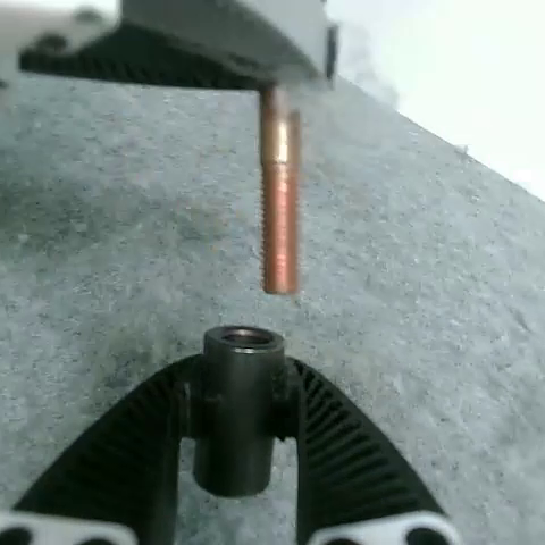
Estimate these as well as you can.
### how long is the thing, the copper bolt
I need it in centimetres. Answer in JSON.
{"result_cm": 4.8}

